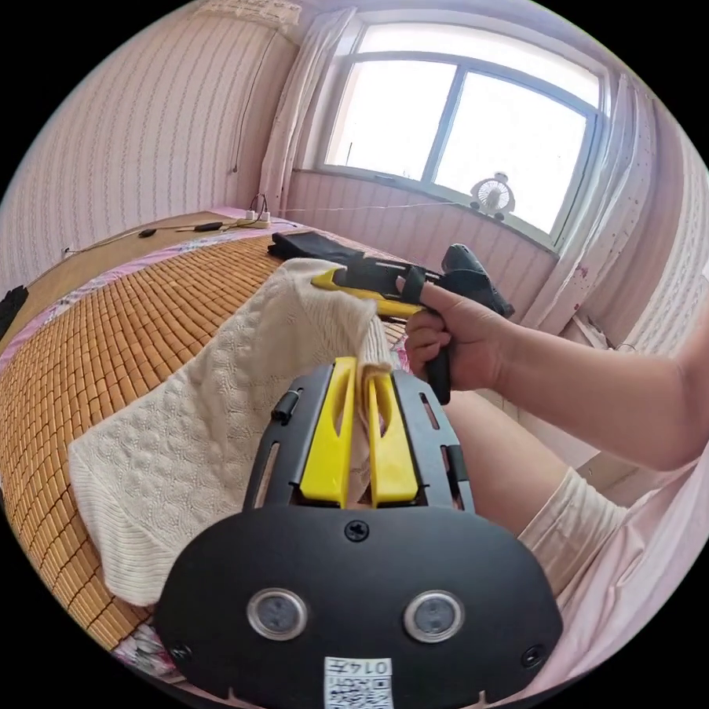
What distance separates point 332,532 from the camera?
0.045 metres

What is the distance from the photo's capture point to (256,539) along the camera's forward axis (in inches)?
1.62

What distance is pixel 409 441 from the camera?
0.247ft

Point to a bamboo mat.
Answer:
(104, 342)

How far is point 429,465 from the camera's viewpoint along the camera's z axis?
6.6 centimetres

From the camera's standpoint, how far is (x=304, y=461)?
69mm

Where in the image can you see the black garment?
[316,246]

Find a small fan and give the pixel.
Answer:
(492,195)

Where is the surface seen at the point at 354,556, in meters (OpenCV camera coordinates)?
(-0.001, 0.047, 0.039)

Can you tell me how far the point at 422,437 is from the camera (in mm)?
76

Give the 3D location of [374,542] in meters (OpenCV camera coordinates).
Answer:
(0.004, 0.046, 0.042)

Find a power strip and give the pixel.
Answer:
[257, 218]

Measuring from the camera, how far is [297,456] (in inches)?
2.75

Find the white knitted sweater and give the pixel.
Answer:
(213, 413)

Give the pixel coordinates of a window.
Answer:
[465, 126]

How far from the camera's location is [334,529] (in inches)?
1.78
